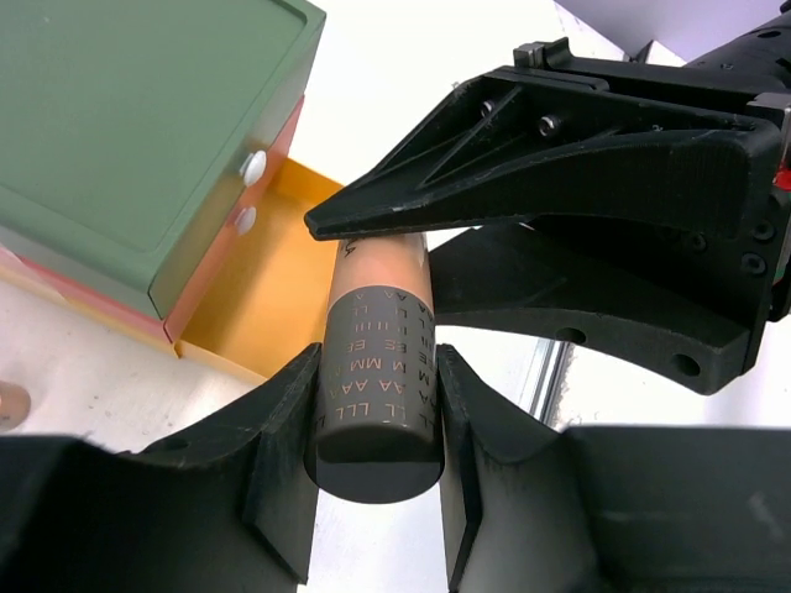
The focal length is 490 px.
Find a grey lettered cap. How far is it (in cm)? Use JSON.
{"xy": [376, 371], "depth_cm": 10.6}
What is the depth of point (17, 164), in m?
0.194
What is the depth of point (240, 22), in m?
0.246
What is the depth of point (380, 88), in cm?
53.3
